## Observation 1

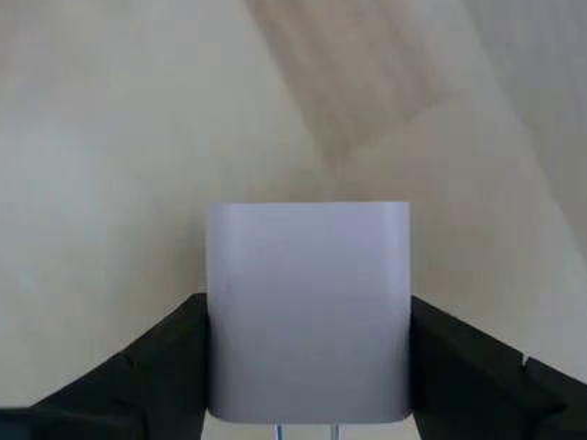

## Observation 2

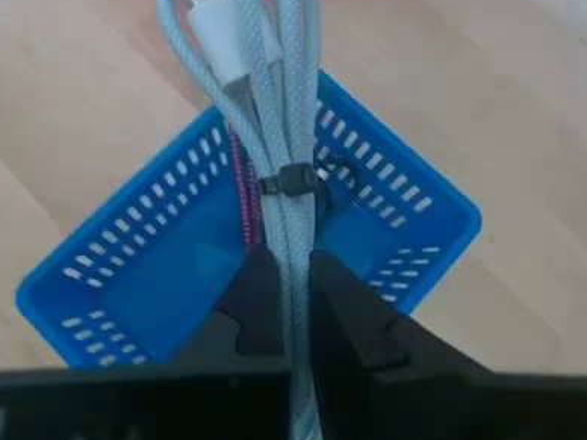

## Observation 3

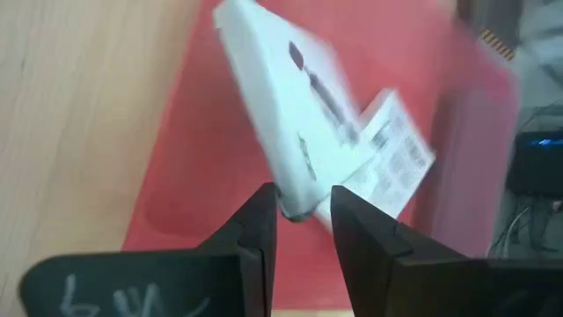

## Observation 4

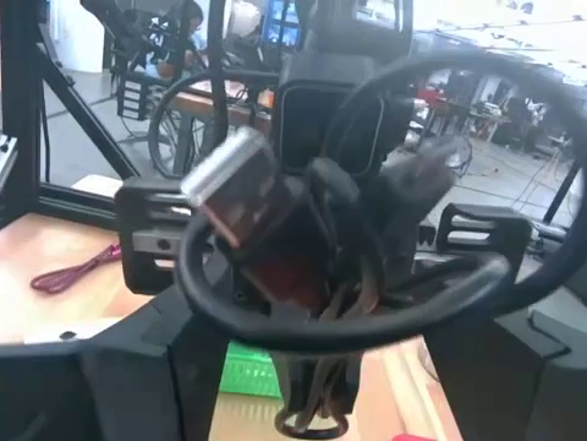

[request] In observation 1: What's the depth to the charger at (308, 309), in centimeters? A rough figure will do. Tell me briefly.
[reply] About 9 centimetres.
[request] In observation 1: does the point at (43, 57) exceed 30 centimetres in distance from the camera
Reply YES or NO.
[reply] NO
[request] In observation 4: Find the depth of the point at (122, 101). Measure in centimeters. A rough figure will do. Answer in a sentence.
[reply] I'd say 187 centimetres.
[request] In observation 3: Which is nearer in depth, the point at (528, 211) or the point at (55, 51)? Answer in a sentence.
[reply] The nearer one is the point at (55, 51).
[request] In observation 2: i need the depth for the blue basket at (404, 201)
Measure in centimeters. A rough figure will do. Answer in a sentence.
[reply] I'd estimate 23 centimetres.
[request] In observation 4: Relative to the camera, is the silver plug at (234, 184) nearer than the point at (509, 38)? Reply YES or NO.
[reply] YES
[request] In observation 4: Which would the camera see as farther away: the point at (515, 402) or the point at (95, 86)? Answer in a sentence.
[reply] It's the point at (95, 86).
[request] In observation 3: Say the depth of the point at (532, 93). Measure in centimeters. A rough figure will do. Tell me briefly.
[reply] Roughly 230 centimetres.
